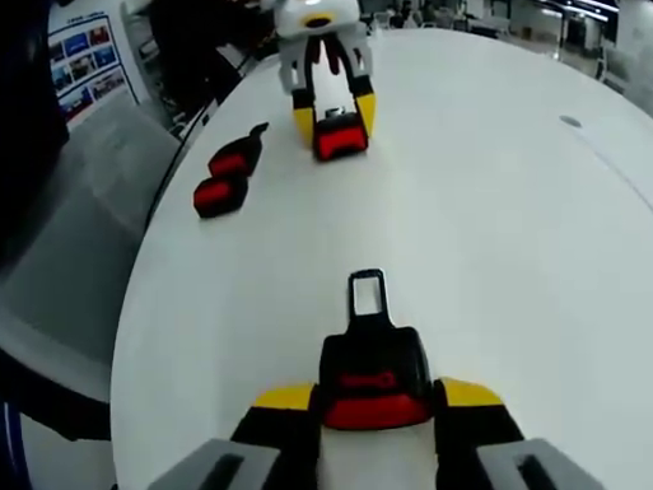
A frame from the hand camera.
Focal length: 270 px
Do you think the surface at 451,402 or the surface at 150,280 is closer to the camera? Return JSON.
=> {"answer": "surface at 451,402"}
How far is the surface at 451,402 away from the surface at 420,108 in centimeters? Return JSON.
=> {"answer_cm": 34.2}
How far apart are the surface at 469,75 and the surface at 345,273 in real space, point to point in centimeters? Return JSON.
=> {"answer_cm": 48.9}
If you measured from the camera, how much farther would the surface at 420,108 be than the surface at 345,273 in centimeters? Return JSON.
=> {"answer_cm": 13.6}
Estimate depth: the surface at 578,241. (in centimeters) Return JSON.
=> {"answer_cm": 13.3}
